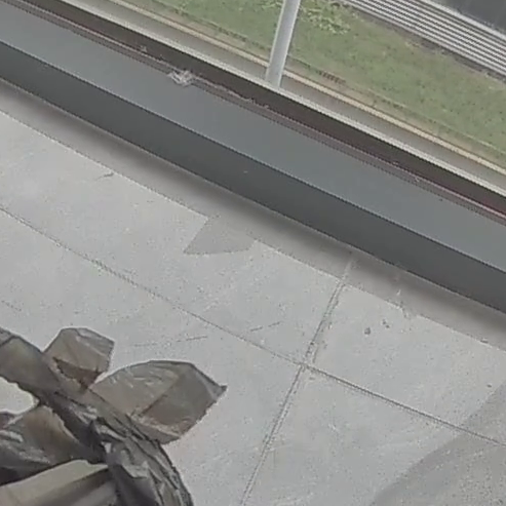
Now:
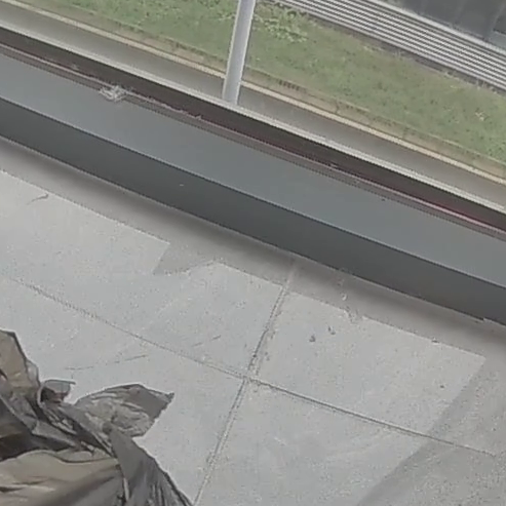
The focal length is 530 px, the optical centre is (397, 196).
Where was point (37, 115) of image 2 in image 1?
[106, 94]
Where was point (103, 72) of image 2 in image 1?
[162, 52]
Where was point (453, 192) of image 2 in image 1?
out of view
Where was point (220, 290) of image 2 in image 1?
[280, 278]
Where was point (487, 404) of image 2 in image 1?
out of view
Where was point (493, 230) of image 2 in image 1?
out of view
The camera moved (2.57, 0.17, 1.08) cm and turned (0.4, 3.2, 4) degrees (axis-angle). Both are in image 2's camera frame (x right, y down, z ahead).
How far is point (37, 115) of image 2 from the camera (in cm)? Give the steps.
Match in image 1: (106, 94)
Lens distortion: too large to triangulate
Estimated depth ≈ 39.8 cm
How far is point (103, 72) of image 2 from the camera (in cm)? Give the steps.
Match in image 1: (162, 52)
Lens distortion: too large to triangulate
Estimated depth ≈ 44.8 cm
